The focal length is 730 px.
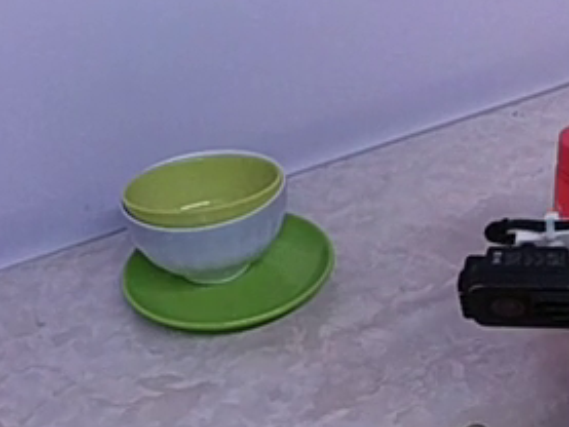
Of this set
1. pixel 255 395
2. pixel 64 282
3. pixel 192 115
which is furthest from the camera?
pixel 192 115

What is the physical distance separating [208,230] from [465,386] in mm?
184

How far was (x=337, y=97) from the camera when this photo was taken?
69.9cm

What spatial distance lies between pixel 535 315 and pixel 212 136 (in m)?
0.409

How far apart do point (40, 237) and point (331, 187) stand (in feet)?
0.848

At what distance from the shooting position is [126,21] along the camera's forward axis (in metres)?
0.572

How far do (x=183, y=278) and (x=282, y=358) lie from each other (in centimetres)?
10.4

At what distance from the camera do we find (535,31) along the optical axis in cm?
79.6

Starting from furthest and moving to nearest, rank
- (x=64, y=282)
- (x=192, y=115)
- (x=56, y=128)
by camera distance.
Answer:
(x=192, y=115) → (x=56, y=128) → (x=64, y=282)

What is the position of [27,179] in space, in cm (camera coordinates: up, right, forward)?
(2.7, -21.5, 58.3)

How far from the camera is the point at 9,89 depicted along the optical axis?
54.7 centimetres

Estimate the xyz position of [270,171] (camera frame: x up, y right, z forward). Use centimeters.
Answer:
(3.0, -1.0, 52.1)

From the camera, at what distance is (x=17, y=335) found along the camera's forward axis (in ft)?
1.594

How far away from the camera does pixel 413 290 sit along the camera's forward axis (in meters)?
0.488

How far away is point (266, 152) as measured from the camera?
2.244 ft

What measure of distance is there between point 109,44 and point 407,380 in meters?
0.357

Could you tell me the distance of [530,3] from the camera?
777mm

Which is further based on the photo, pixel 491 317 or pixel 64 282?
pixel 64 282

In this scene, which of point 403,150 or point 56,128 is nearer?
point 56,128

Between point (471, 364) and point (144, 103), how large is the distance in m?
0.352

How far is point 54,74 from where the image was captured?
1.837 feet

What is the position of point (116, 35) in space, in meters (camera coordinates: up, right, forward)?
(0.145, -0.139, 0.573)

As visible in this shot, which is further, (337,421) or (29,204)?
(29,204)
